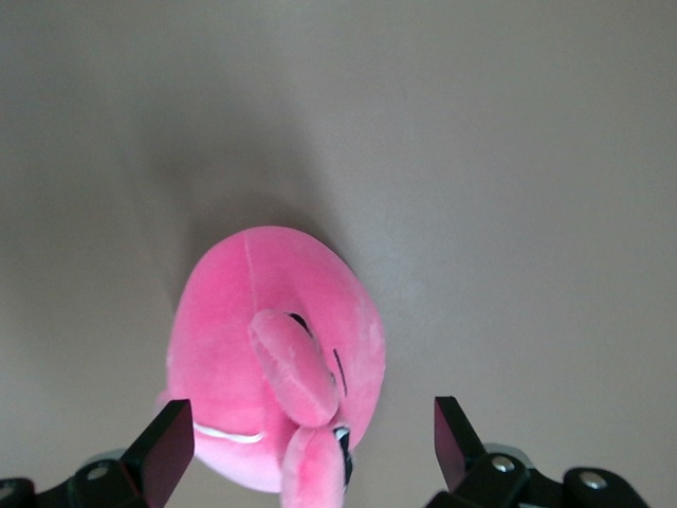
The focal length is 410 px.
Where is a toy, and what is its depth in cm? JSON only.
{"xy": [270, 349], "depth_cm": 20.4}
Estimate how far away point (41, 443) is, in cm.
36.6
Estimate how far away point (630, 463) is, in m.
0.380
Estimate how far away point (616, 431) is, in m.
0.377
